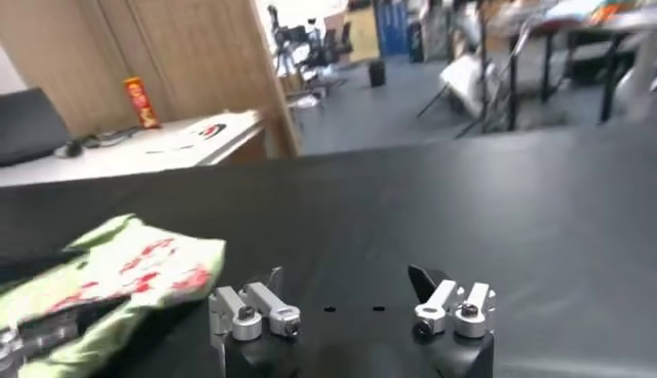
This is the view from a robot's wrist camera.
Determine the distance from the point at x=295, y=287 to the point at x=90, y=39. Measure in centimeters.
201.7
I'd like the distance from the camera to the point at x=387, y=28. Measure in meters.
6.542
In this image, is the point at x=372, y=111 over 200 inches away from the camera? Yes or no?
no
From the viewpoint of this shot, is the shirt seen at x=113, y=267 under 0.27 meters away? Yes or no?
no
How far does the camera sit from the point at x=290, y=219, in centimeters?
47.7
